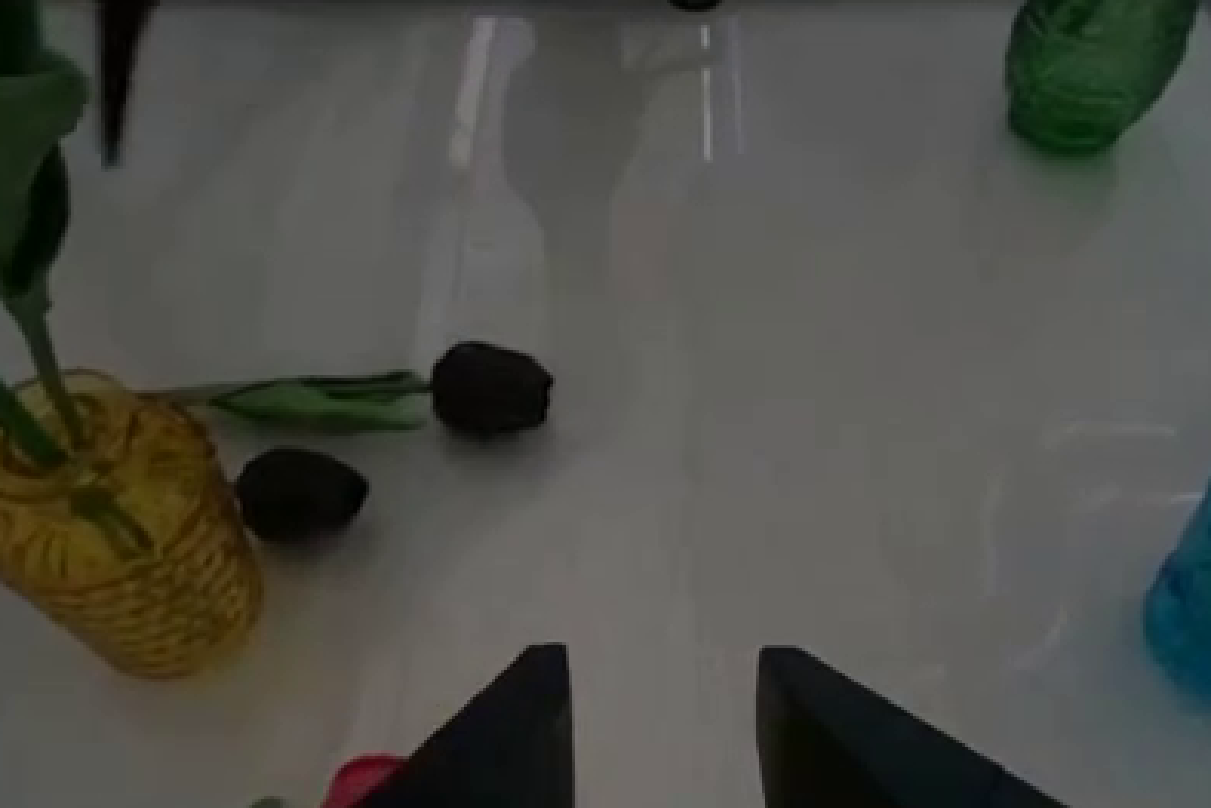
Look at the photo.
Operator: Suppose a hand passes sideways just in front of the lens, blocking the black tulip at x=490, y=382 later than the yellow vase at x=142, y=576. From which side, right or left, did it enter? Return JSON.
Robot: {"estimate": "left"}
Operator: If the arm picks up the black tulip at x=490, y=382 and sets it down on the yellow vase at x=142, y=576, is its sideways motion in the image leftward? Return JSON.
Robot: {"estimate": "yes"}
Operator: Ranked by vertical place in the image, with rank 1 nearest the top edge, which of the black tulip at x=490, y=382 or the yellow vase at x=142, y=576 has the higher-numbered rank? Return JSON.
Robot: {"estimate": "the yellow vase"}
